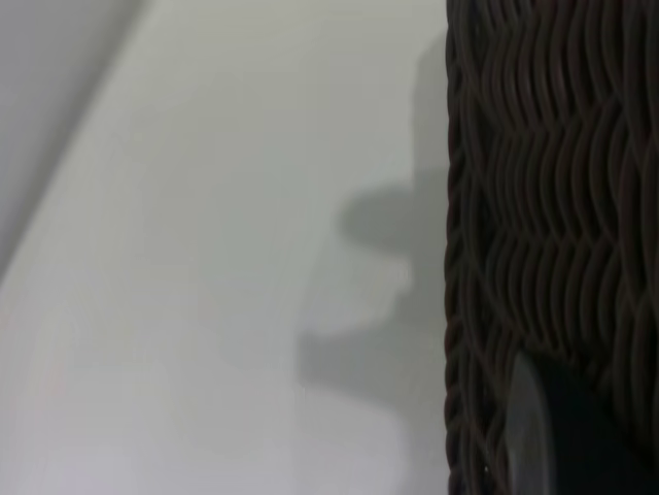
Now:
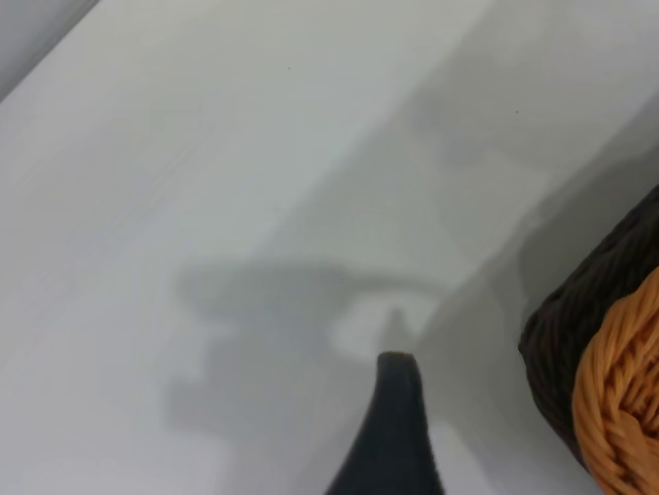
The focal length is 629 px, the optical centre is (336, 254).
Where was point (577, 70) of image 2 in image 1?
out of view
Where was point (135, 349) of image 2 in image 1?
[226, 440]
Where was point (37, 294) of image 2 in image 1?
[122, 400]
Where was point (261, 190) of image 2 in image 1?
[316, 245]
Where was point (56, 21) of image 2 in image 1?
[72, 113]
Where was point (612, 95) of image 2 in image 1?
out of view
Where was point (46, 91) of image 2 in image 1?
[81, 190]
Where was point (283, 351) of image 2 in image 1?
[379, 419]
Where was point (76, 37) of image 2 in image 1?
[96, 126]
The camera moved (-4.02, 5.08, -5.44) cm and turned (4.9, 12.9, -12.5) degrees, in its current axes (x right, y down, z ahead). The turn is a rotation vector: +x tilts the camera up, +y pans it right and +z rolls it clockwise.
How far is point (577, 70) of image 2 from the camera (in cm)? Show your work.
Same point in image 1: out of view, so can't triangulate
Depth by eye ≈ 38.8 cm
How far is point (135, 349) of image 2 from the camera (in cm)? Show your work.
Same point in image 1: (226, 440)
Lens distortion: small
With the camera's turn undone = (226, 440) rotated by (-4.9, -12.9, 12.5) degrees = (17, 469)
Parallax in y = 469 - 349 = 120 px
Pixels from centre = 469 - 254 = 215 px
Depth = (focal length * move down - pixels from centre * move ahead) / parallax = (629 * 5.08 - 215 * (-5.44)) / 120 = (3195.32 - (-1169.6)) / 120 = 4364.92 / 120 = 36.4 cm
